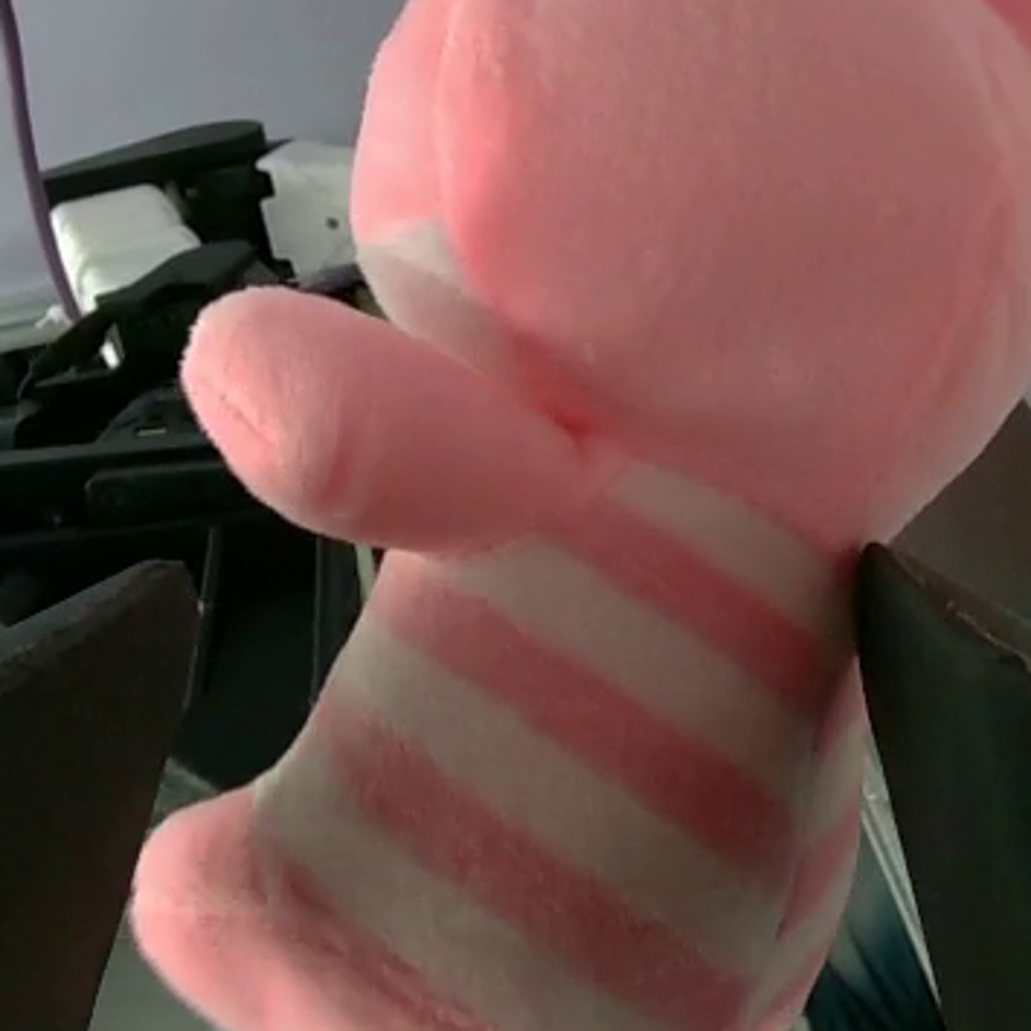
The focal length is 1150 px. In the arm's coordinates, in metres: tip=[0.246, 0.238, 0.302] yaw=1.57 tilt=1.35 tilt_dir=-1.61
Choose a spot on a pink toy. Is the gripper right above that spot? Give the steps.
Pink toy: pixel (710, 196)
Spot straight below the gripper: right of the picture
Error right in the picture ≈ -0.009 m
Error up in the picture ≈ 0.049 m
Picture right, in the arm's axes = (cos(yaw), sin(yaw)) = (cos(1.57), sin(1.57)) = (0.001, 1.000)
Picture up, in the arm's axes = (-sin(yaw), cos(yaw)) = (-1.000, 0.001)
Move = error right × picture right + error up × picture up = -0.009 × (0.001, 1.000) + 0.049 × (-1.000, 0.001) = (-0.049, -0.009) m
Goal = tip + move = (0.246, 0.238) + (-0.049, -0.009) = (0.197, 0.229) m
Distance to move = √((-0.049)² + (-0.009)²) = 0.050 m
Lined up (within 0.02 m)? 0.050 ≥ 0.02, so no
